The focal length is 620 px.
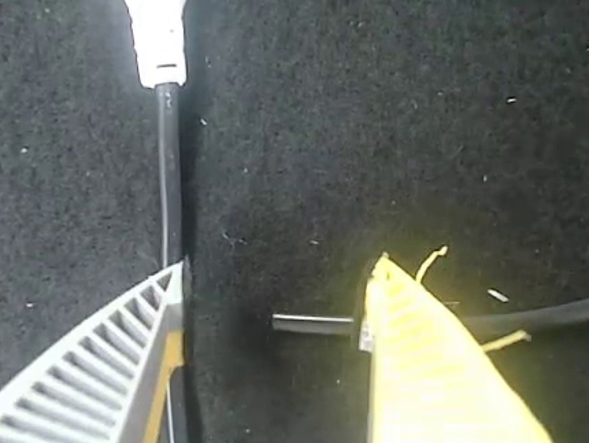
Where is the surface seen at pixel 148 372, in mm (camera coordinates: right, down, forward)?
(-23, 23, 96)

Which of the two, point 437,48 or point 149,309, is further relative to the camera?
point 437,48

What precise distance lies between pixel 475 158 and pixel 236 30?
0.060m

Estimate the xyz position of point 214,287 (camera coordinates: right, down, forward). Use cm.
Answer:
(-1.8, 1.4, 13.7)

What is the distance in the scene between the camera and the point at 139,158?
13.9 centimetres

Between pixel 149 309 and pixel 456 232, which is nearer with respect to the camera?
pixel 149 309

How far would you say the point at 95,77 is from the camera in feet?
0.452

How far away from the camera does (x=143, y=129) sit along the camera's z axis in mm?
139

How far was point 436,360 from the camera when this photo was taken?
103mm

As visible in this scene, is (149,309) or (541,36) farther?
(541,36)

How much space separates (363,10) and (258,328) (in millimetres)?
75

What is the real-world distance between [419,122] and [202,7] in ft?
0.181

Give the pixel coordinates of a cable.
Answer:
(169, 178)

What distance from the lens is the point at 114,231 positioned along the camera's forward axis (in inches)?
5.50

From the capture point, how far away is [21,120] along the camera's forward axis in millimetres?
138

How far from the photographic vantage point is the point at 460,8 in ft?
0.460

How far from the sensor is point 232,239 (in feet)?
0.449

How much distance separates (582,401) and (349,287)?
5.3cm
